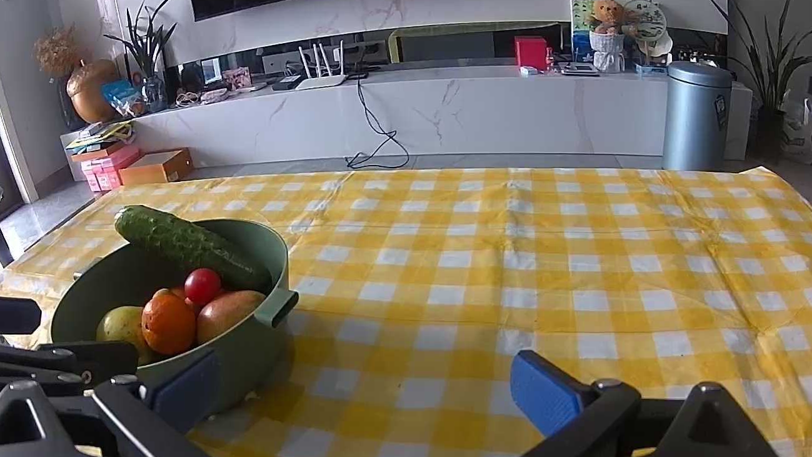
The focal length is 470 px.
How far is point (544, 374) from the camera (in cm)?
11.2
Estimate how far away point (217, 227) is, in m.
0.40
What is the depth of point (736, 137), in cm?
137.5
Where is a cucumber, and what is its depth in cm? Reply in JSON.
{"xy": [187, 242], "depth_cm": 35.5}
